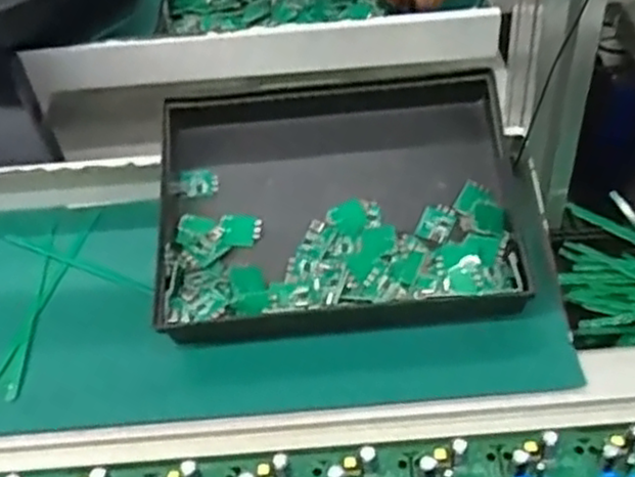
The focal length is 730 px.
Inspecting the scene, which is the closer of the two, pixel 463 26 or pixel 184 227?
pixel 184 227

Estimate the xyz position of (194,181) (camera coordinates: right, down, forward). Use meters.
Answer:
(-0.083, -0.039, 0.499)

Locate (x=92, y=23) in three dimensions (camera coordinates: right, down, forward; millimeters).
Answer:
(-212, -203, 699)

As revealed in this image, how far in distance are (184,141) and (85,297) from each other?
0.133 metres

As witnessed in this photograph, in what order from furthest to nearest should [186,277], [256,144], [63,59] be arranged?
[63,59] > [256,144] > [186,277]

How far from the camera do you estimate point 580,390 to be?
1.311 feet

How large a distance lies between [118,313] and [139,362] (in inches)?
1.72

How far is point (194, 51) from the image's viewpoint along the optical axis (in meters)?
0.682

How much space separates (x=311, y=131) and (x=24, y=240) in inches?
8.70

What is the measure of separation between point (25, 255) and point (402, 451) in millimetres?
300

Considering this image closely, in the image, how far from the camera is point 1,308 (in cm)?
48.6

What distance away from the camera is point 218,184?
503mm

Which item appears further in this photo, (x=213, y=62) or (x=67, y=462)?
(x=213, y=62)

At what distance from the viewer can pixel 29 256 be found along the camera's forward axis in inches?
20.52

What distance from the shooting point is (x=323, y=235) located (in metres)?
0.472

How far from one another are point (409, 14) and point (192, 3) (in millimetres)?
226

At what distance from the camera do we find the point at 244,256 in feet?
1.544

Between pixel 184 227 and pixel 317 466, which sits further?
pixel 184 227

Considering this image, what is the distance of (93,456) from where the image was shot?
1.356ft

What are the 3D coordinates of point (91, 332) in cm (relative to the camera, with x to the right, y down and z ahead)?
(-14.3, 6.0, 47.1)

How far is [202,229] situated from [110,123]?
393mm

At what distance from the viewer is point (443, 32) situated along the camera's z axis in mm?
692

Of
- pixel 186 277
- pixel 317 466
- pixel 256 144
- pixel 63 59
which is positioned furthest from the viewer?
pixel 63 59
